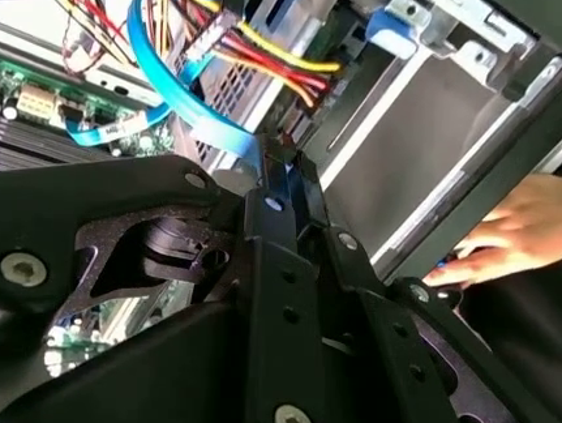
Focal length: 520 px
estimated depth of pixel x=140, y=392 ... 7 centimeters
range to pixel x=269, y=316 ... 8 centimeters
nearest pick (pixel x=192, y=366, pixel x=338, y=257) ... pixel x=192, y=366
3D dist pixel x=140, y=392 to pixel x=269, y=316 ... 2 centimeters
pixel x=4, y=201 camera range ... 8 centimeters
distance camera to pixel x=454, y=69 ... 24 centimeters
pixel x=539, y=214 distance from viewpoint ... 46 centimeters
